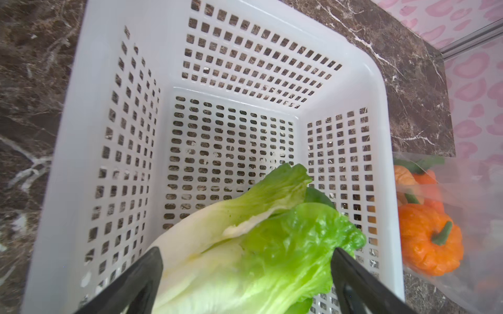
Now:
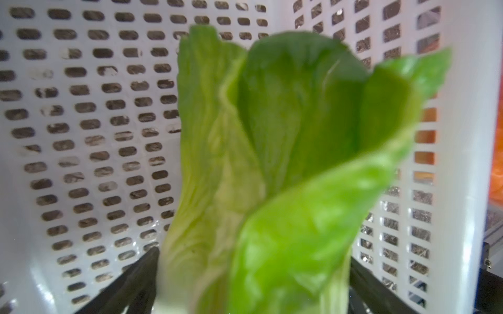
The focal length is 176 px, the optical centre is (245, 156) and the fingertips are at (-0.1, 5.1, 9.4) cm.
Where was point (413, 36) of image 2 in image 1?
[365, 200]
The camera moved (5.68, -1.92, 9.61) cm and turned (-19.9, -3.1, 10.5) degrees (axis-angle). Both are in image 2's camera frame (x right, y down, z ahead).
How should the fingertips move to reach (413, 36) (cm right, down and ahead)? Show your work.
Match in image 1: (365, 200)
Lens distortion: small, but non-square pixels can throw off triangulation
Depth by eye ≈ 8.5 cm
Right of the camera ≈ 8.1 cm
Down from the camera ≈ -5.4 cm
From the fingertips = (right, down, depth) − fingertips = (8.1, -5.4, 8.5) − (-0.1, 5.1, 9.4) = (8.2, -10.5, -0.9) cm
Between the fingers? no
